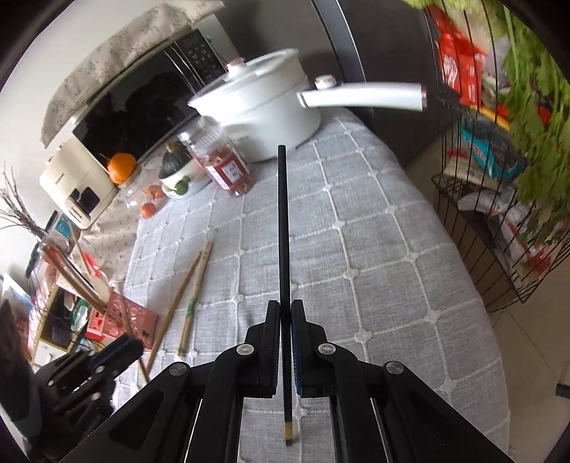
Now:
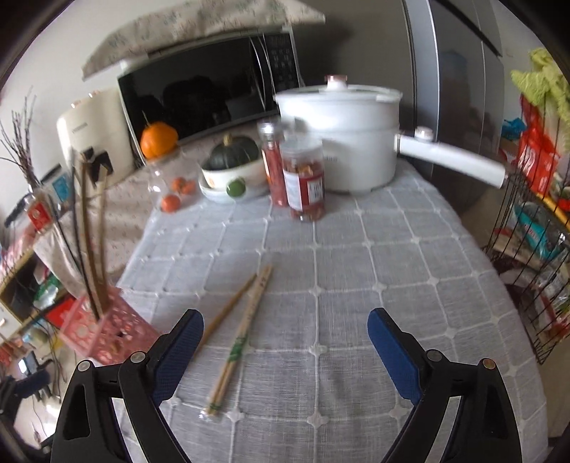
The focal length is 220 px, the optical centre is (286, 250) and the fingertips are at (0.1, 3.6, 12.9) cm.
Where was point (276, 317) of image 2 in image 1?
[214, 279]
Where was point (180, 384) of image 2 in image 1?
[165, 341]
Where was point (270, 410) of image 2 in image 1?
[211, 347]
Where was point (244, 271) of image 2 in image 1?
[195, 249]
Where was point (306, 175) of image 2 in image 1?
[218, 163]
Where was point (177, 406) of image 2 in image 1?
[164, 356]
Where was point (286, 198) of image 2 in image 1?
[218, 182]
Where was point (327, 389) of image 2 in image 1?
[242, 328]
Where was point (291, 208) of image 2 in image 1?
[225, 189]
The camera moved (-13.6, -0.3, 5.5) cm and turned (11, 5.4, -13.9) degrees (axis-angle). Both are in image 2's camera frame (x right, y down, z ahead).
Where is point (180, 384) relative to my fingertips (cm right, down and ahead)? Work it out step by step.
Match in image 1: (165, 341)
Lens distortion: too large to triangulate
Depth ≈ 17.8 cm
Right of the camera ≈ -11.0 cm
Down from the camera ≈ 13.9 cm
Offset = (right, down, depth) - fingertips = (-11.0, 13.9, 17.8) - (0.1, 3.6, 12.9) = (-11.1, 10.3, 4.9) cm
Between the fingers? no
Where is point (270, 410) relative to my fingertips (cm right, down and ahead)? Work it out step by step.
Match in image 1: (211, 347)
Lens distortion: too large to triangulate
Depth ≈ 15.6 cm
Right of the camera ≈ -1.4 cm
Down from the camera ≈ 14.0 cm
Offset = (right, down, depth) - fingertips = (-1.4, 14.0, 15.6) - (0.1, 3.6, 12.9) = (-1.5, 10.4, 2.7) cm
Between the fingers? no
